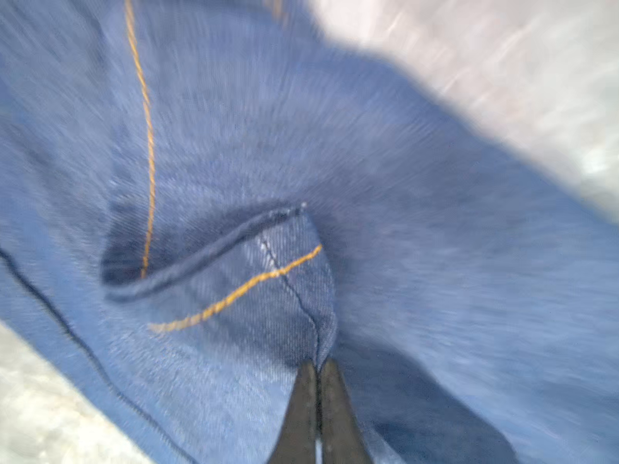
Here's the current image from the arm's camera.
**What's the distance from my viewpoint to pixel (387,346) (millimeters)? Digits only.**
114

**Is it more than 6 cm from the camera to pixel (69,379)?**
Yep.

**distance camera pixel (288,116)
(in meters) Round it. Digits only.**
0.09

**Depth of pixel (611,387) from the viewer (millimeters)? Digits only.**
107

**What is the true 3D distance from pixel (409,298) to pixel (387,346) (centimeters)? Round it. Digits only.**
2

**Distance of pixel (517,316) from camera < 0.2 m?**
Yep.

